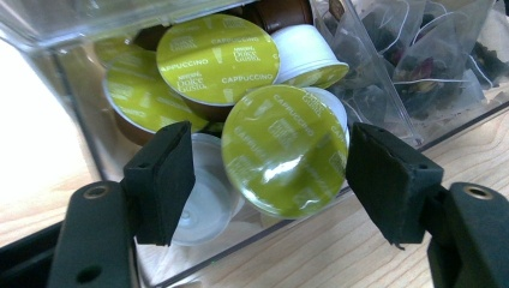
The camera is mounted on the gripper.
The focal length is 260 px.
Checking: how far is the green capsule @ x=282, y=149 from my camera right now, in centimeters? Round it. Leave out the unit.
10
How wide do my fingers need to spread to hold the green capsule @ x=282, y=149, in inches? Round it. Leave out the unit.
2
